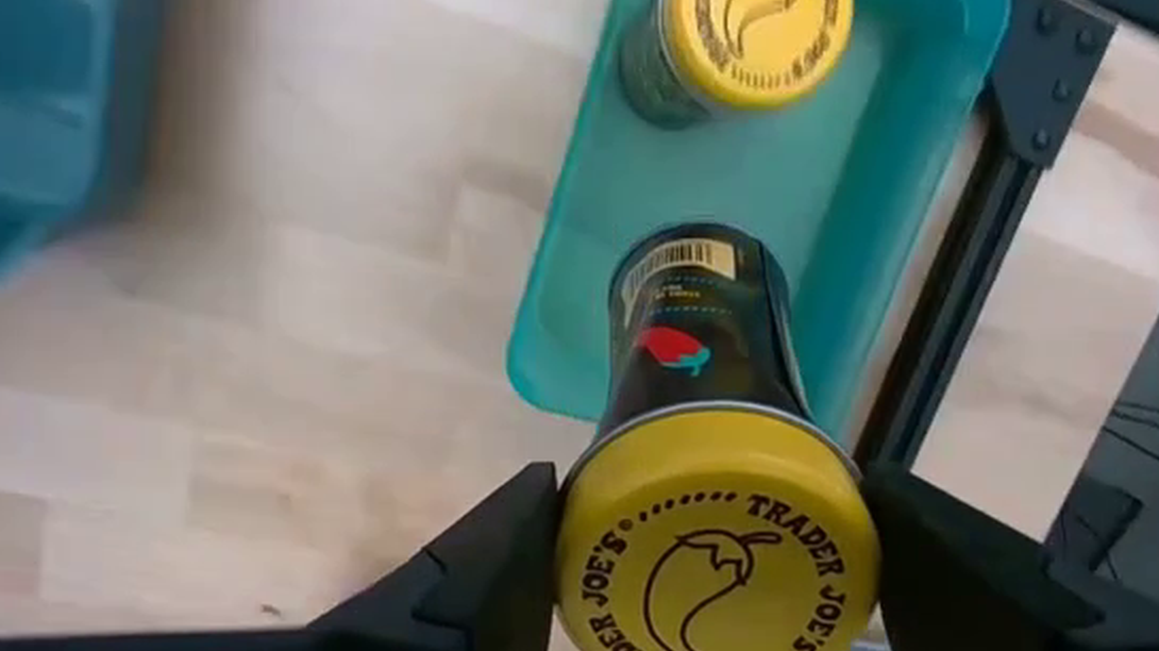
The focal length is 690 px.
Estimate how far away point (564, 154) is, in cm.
27.8
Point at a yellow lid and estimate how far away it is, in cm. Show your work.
Pixel: (719, 556)
Edges: (558, 557), (879, 557)
Size in the image = 879 - 558 = 321 px
Real size ~ 4.2 cm
Distance = focal length * real size / size in the image = 690 * 4.2 / 321 = 9.0 cm
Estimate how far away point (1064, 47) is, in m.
0.278
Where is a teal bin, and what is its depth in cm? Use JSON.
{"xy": [819, 173], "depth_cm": 29.6}
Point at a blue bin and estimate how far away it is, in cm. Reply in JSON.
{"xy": [62, 37], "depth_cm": 23.4}
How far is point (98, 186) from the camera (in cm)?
21.6
